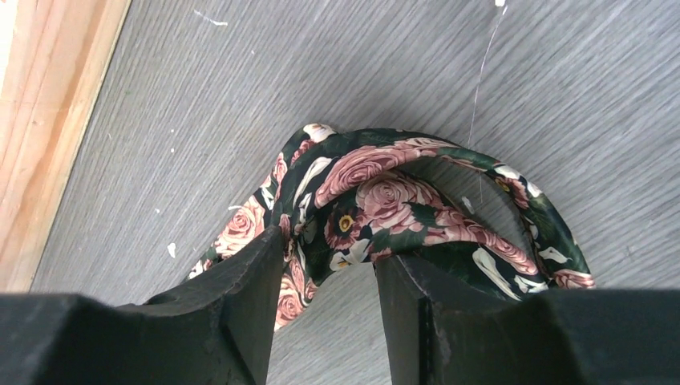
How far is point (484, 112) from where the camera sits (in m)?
0.137

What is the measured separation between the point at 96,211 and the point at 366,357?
0.686ft

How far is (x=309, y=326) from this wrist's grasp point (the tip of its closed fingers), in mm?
79

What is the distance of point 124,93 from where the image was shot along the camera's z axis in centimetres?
20.3

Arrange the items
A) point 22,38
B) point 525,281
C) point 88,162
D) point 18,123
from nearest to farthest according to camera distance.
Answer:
point 525,281, point 22,38, point 18,123, point 88,162

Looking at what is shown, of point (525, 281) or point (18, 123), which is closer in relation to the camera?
point (525, 281)

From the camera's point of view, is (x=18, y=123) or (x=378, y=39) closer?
(x=378, y=39)

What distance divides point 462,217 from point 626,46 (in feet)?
0.259

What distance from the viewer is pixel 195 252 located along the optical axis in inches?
8.61

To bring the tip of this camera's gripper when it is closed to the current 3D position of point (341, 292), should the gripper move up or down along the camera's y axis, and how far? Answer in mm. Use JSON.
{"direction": "down", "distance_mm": 33}

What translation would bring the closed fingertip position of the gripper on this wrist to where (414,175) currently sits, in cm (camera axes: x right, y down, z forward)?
(3.8, -2.7, 0.4)

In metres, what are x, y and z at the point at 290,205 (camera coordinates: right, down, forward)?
(-0.018, 0.004, 0.139)

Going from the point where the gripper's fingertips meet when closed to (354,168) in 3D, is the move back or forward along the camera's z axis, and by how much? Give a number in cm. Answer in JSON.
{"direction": "back", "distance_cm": 2.8}

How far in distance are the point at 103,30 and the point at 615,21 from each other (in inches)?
9.00

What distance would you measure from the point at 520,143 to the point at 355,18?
8.4 cm

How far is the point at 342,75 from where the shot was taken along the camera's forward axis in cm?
15.3

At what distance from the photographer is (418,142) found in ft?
0.419

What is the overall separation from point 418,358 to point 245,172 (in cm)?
13.7

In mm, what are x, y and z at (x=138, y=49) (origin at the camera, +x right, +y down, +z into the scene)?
(-109, -81, 190)

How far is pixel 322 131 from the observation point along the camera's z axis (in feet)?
0.497

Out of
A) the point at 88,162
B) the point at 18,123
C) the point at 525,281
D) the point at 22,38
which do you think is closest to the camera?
the point at 525,281

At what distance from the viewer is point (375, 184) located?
127 millimetres

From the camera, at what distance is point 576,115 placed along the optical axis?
0.126 metres

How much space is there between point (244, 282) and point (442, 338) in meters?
0.051

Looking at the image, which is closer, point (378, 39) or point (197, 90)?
point (378, 39)

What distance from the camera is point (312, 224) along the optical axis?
5.30 inches

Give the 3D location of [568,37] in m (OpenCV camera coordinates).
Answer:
(0.082, -0.056, 0.120)
